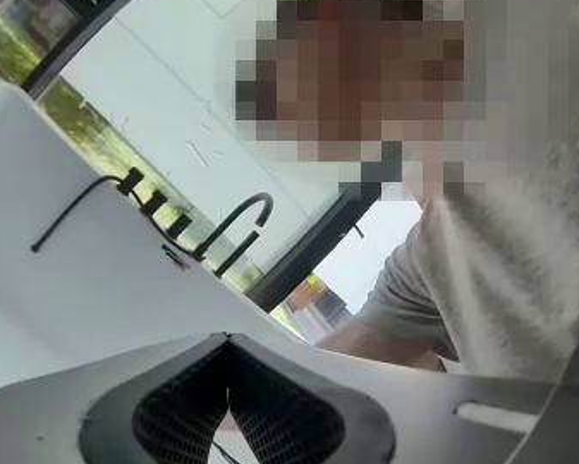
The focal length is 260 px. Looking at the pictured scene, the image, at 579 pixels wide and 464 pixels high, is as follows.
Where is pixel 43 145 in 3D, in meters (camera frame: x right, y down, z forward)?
(-0.594, -0.203, 0.428)

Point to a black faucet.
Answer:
(237,217)

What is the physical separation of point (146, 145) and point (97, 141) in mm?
234

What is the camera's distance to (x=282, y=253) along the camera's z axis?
137.3 cm

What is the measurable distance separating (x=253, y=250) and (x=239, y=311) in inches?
21.64

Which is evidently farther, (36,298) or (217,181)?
(217,181)

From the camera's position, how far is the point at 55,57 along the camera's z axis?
63.7cm

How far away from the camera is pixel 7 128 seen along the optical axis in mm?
359

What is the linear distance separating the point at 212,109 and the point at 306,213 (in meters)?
0.707

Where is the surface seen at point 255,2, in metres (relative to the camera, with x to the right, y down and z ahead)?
(-0.101, -1.120, 0.988)

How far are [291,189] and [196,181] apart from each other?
1.553 ft

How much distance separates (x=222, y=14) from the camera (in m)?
0.947

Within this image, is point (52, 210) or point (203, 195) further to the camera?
point (203, 195)

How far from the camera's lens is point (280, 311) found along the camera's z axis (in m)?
1.409

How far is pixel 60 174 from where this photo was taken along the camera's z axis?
0.465 m

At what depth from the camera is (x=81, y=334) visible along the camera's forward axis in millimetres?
547

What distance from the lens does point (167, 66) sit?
3.022ft
